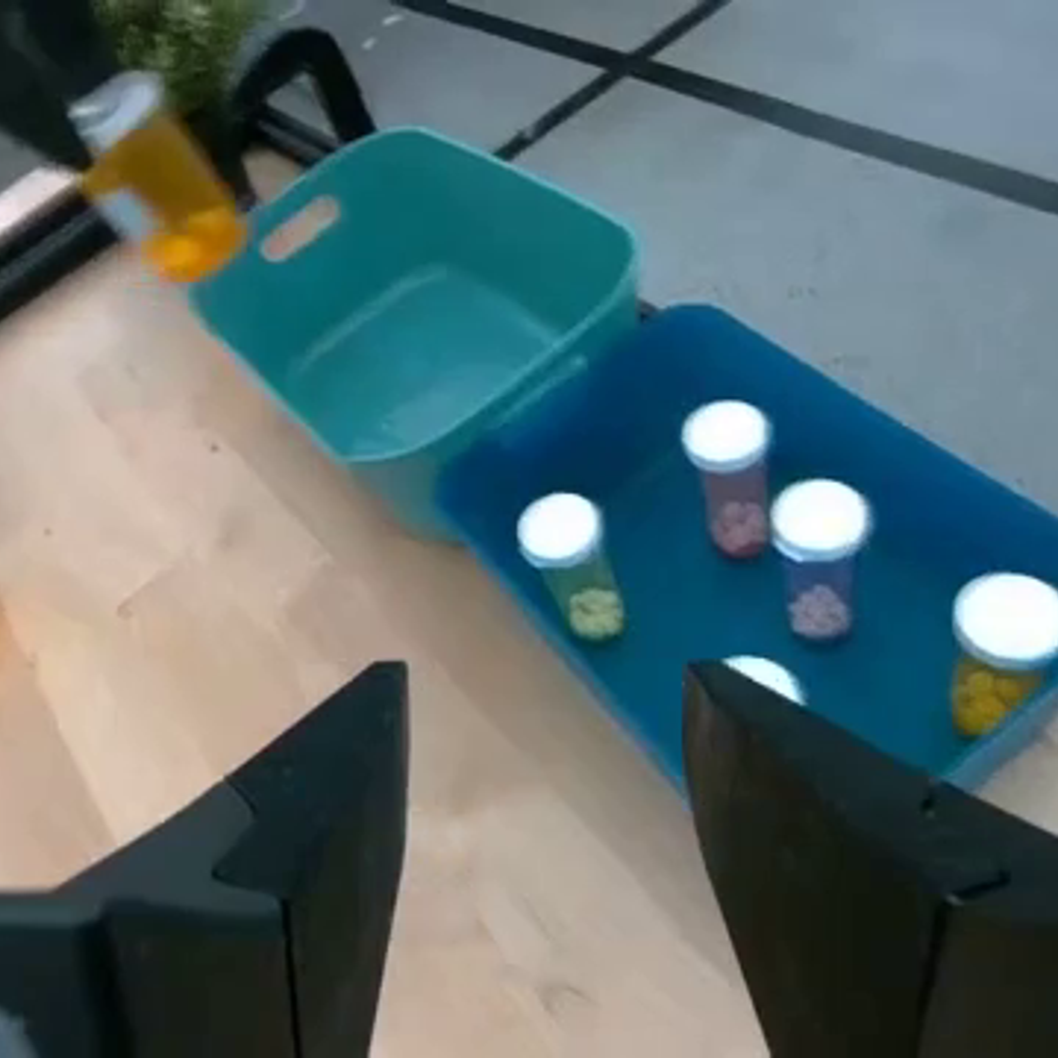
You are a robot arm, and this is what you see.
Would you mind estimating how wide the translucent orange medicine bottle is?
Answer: 43mm
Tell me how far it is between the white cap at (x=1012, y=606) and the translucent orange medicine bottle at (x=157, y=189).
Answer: 310mm
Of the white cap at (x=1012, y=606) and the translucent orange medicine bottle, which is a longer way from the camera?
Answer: The translucent orange medicine bottle
